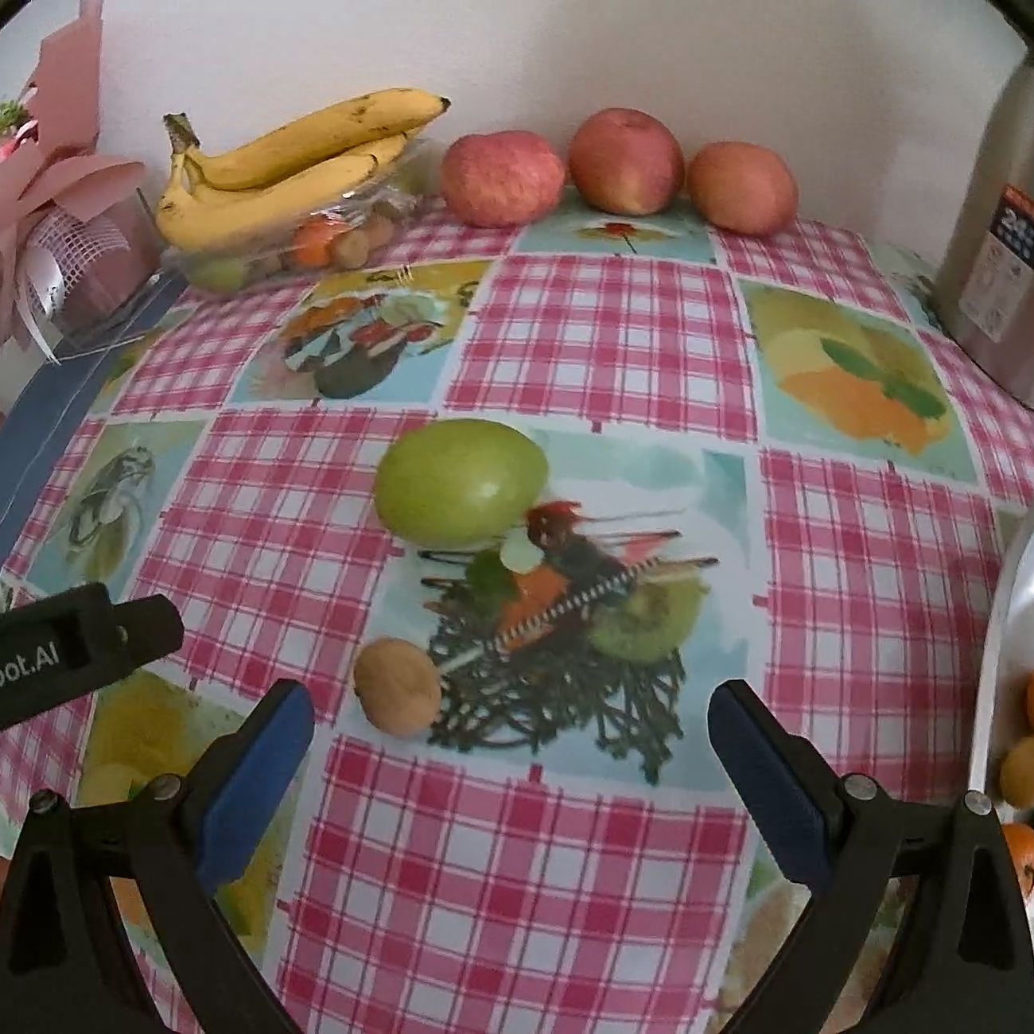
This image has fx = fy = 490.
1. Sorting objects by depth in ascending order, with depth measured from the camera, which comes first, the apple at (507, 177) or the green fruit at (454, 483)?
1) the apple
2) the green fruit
2
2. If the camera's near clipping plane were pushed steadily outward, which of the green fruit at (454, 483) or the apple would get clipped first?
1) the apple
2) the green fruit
2
